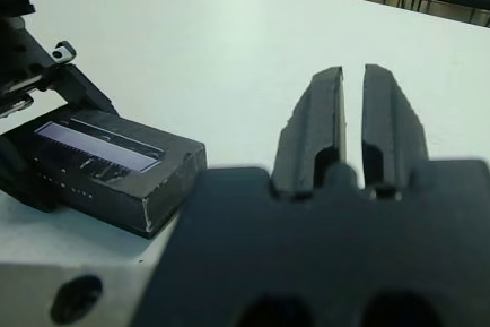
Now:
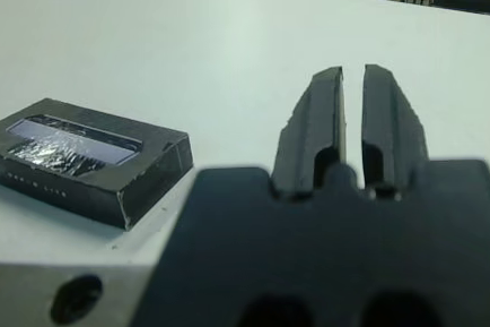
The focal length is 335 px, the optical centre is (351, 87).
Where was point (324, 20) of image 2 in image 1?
[327, 22]
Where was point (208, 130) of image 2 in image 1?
[218, 135]
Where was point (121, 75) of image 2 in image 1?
[133, 74]
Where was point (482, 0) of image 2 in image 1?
out of view
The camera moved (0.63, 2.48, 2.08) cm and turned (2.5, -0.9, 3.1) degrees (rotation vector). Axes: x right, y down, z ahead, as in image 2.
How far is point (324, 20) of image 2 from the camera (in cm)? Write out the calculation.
Same point in image 1: (327, 22)
Lens distortion: small
Corrected for the turn = (327, 22) rotated by (-2.5, 0.9, -3.1) degrees = (329, 38)
Parallax in y = 38 - 20 = 18 px
Pixels from centre = 38 - 87 = -49 px
Depth = (focal length * move down - pixels from centre * move ahead) / parallax = (335 * 2.48 - (-49) * 2.08) / 18 = (830.8 - (-101.92)) / 18 = 932.72 / 18 = 51.8 cm
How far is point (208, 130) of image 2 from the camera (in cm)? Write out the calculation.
Same point in image 1: (218, 135)
Lens distortion: small
Corrected for the turn = (218, 135) rotated by (-2.5, 0.9, -3.1) degrees = (226, 157)
Parallax in y = 157 - 130 = 27 px
Pixels from centre = 157 - 87 = 70 px
Depth = (focal length * move down - pixels from centre * move ahead) / parallax = (335 * 2.48 - 70 * 2.08) / 27 = (830.8 - 145.6) / 27 = 685.2 / 27 = 25.4 cm
